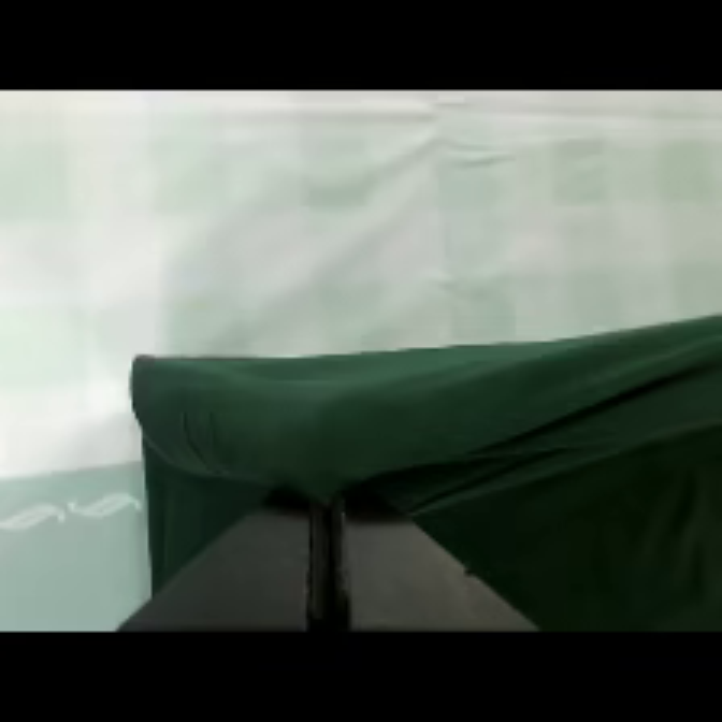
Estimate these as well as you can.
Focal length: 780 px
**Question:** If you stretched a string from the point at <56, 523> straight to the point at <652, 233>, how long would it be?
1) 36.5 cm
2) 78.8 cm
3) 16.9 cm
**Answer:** 1

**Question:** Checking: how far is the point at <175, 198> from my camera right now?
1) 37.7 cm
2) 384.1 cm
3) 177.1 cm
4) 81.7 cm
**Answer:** 1

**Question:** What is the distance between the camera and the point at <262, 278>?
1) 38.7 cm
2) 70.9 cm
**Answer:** 1

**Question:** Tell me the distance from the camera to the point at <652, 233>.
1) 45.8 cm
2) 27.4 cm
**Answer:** 1

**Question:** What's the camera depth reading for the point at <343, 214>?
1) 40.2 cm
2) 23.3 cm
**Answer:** 1

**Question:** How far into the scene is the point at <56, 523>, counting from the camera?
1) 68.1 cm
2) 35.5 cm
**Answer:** 2

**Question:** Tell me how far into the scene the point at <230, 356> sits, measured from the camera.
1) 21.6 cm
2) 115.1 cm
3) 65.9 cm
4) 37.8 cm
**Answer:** 4

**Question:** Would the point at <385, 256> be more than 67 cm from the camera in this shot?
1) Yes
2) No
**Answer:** 2

